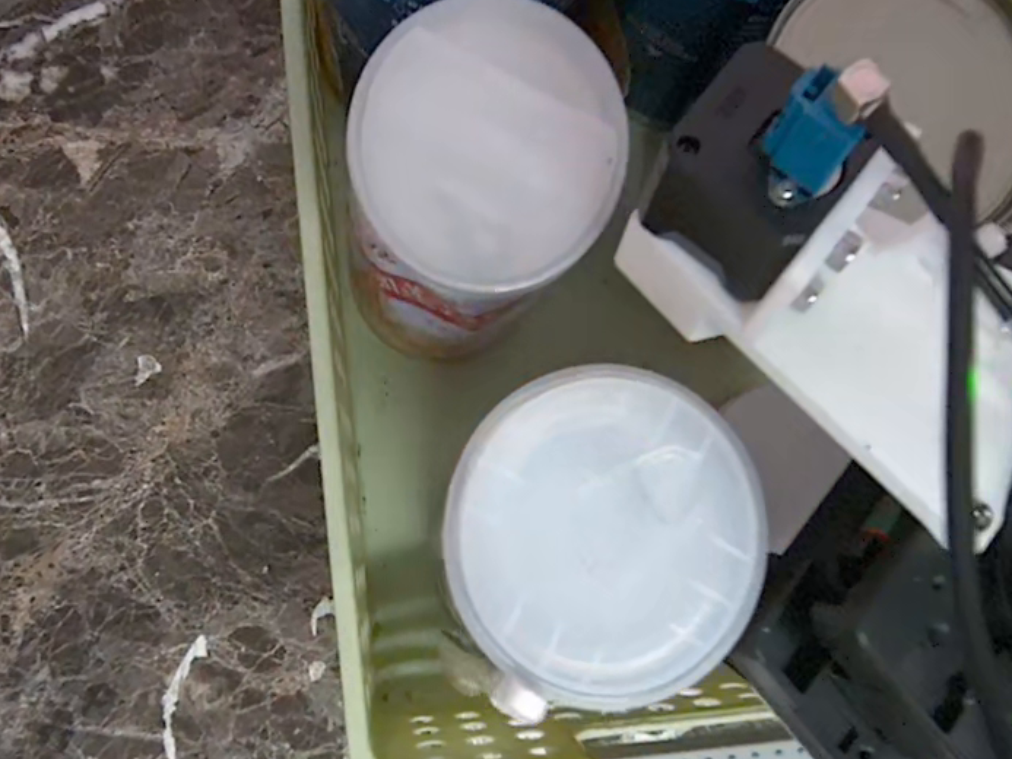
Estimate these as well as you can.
The span of the white-lidded can seen at (605, 504) from edge to edge is 7cm.
Out of the white-lidded can seen at (605, 504) and the basket, closest to the camera is the white-lidded can.
